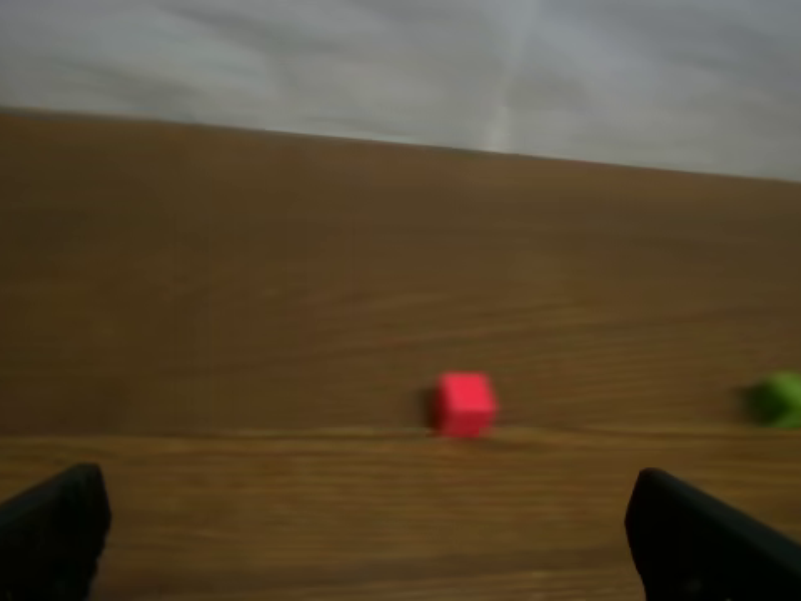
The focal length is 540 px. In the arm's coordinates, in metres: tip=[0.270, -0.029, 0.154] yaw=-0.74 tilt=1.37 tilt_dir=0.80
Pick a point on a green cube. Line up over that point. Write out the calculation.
Green cube: pixel (783, 398)
Where the gripper would land: below the image
Error right in the image ≈ 0.292 m
Error up in the image ≈ 0.201 m
Image right, in the arm's axes = (cos(yaw), sin(yaw)) = (cos(-0.74), sin(-0.74)) = (0.738, -0.674)
Image up, in the arm's axes = (-sin(yaw), cos(yaw)) = (0.674, 0.738)
Move = error right × image right + error up × image up = 0.292 × (0.738, -0.674) + 0.201 × (0.674, 0.738) = (0.351, -0.048) m
Goal = tip + move = (0.270, -0.029) + (0.351, -0.048) = (0.621, -0.077) m
Length of the move = √(0.351² + (-0.048)²) = 0.354 m
Lined up already (within 0.02 m)? 0.354 ≥ 0.02, so no
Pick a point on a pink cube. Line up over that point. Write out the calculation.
Pink cube: pixel (464, 403)
Where the gripper would land: below the image
Error right in the image ≈ 0.071 m
Error up in the image ≈ 0.154 m
Image right, in the arm's axes = (cos(yaw), sin(yaw)) = (cos(-0.74), sin(-0.74)) = (0.738, -0.674)
Image up, in the arm's axes = (-sin(yaw), cos(yaw)) = (0.674, 0.738)
Move = error right × image right + error up × image up = 0.071 × (0.738, -0.674) + 0.154 × (0.674, 0.738) = (0.156, 0.066) m
Goal = tip + move = (0.270, -0.029) + (0.156, 0.066) = (0.426, 0.037) m
Length of the move = √(0.156² + 0.066²) = 0.169 m
Lined up already (within 0.02 m)? 0.169 ≥ 0.02, so no
